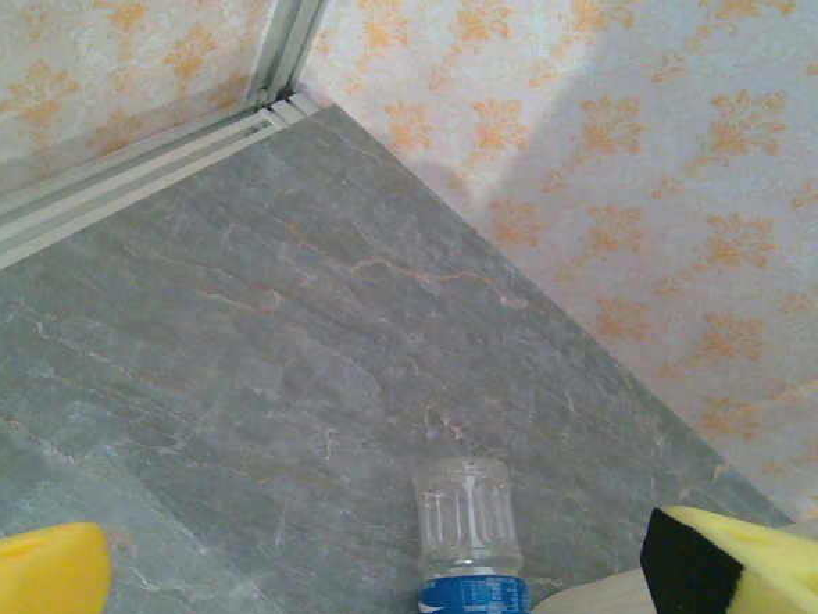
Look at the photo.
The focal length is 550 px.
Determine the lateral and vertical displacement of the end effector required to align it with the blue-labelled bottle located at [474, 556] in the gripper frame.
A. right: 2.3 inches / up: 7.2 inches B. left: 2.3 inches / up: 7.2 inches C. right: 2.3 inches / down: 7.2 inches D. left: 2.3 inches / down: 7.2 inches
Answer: C
